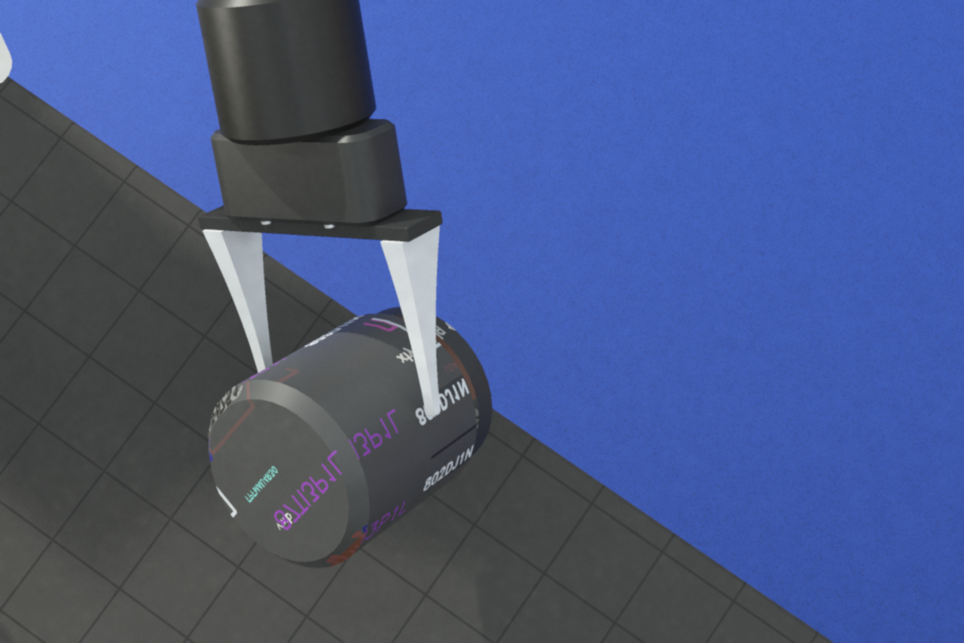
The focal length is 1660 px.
Q: Estimate, in the real 3D scene, the distance from the jar at (345, 437) to the spot at (313, 121).
A: 0.13 metres
Q: Please report the distance between the lens and the jar at (345, 437).
A: 0.66 metres
Q: If I'm looking through this camera, how far away is the spot at (480, 179)?
A: 1.65 metres
Q: Give me the depth of the spot at (857, 574).
A: 1.56 metres
Q: camera to the spot at (482, 327) distance pls
A: 1.62 metres
Q: Depth reading at the spot at (313, 121)?
A: 0.65 metres
Q: Estimate the distance from the camera to the spot at (904, 579).
A: 1.56 metres
